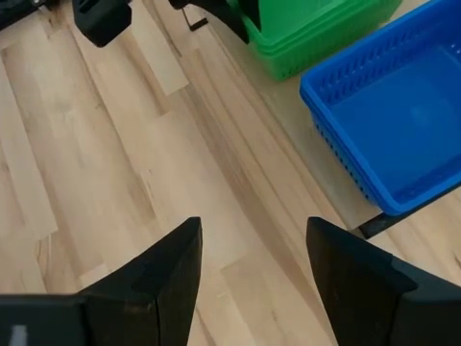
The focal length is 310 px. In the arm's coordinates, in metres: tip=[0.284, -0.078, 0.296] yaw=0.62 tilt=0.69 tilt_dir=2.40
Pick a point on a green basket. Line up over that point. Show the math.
Green basket: pixel (309, 27)
Spot straight below the gripper: (278, 264)
Gap right in the image ≈ 0.036 m
Gap up in the image ≈ 0.169 m
Image right, in the arm's axes = (cos(yaw), sin(yaw)) = (cos(0.62), sin(0.62)) = (0.814, 0.581)
Image up, in the arm's axes = (-sin(yaw), cos(yaw)) = (-0.581, 0.814)
Move = gap right × image right + gap up × image up = 0.036 × (0.814, 0.581) + 0.169 × (-0.581, 0.814) = (-0.069, 0.158) m
Target = tip + move = (0.284, -0.078) + (-0.069, 0.158) = (0.215, 0.080) m
Length of the move = √((-0.069)² + 0.158²) = 0.172 m
Lined up before the move (within 0.02 m)? 0.172 ≥ 0.02, so no
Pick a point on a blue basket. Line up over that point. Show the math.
Blue basket: pixel (422, 99)
Spot straight below the gripper: (278, 264)
Gap right in the image ≈ 0.127 m
Gap up in the image ≈ 0.125 m
Image right, in the arm's axes = (cos(yaw), sin(yaw)) = (cos(0.62), sin(0.62)) = (0.814, 0.581)
Image up, in the arm's axes = (-sin(yaw), cos(yaw)) = (-0.581, 0.814)
Move = gap right × image right + gap up × image up = 0.127 × (0.814, 0.581) + 0.125 × (-0.581, 0.814) = (0.031, 0.176) m
Target = tip + move = (0.284, -0.078) + (0.031, 0.176) = (0.315, 0.098) m
Length of the move = √(0.031² + 0.176²) = 0.179 m
Lined up before the move (within 0.02 m)? 0.179 ≥ 0.02, so no
